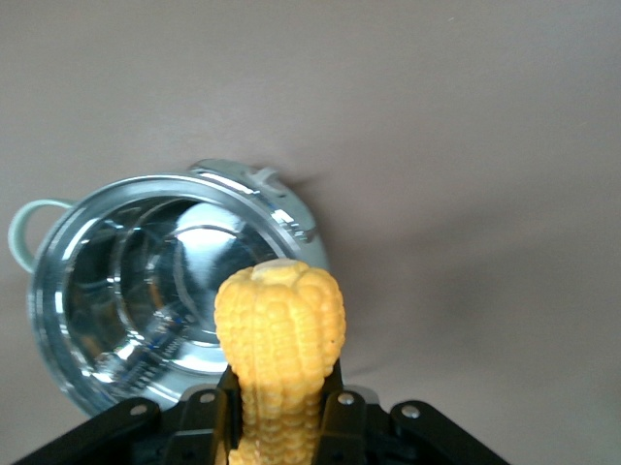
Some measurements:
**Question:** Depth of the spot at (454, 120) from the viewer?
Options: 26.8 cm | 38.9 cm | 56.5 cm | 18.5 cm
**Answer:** 38.9 cm

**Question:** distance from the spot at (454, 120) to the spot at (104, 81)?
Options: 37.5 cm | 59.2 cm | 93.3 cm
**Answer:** 37.5 cm

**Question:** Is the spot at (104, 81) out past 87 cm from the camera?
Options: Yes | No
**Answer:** No

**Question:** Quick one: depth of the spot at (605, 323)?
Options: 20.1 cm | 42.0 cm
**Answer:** 42.0 cm

